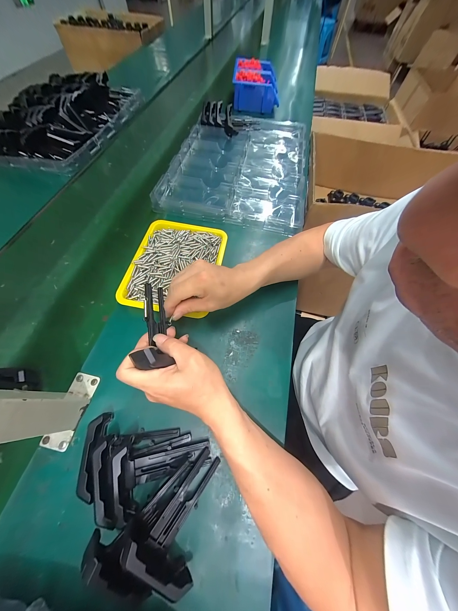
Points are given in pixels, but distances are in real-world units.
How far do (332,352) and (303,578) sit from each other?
268 millimetres

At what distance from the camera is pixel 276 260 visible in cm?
33.9

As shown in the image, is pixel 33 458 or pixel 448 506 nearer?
pixel 448 506

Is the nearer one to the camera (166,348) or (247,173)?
(166,348)

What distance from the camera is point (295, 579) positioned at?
0.621ft

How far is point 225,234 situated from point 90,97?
714 millimetres

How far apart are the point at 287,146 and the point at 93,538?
3.055ft

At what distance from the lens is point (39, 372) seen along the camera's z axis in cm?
31.9

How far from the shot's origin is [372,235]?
0.285 meters

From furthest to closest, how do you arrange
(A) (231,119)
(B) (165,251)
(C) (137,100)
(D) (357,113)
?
(D) (357,113) → (C) (137,100) → (A) (231,119) → (B) (165,251)

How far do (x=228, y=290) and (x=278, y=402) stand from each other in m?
0.196

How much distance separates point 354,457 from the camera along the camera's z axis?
0.819 ft

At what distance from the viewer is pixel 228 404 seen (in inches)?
9.02

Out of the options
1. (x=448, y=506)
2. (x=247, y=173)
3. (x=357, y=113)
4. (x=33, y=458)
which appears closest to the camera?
(x=448, y=506)

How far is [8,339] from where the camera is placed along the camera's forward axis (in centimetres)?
34.5

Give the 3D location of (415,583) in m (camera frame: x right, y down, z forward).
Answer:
(0.141, 0.210, 0.146)

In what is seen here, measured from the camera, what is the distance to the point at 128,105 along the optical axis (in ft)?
2.271

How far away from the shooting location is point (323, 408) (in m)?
0.327

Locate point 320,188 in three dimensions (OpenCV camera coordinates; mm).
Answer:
(357, -454, 753)

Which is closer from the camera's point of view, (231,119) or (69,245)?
(69,245)

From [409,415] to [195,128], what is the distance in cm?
87.6

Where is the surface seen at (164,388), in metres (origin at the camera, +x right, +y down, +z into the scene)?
(-0.069, 0.089, 0.209)

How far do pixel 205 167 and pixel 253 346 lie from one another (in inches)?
20.96
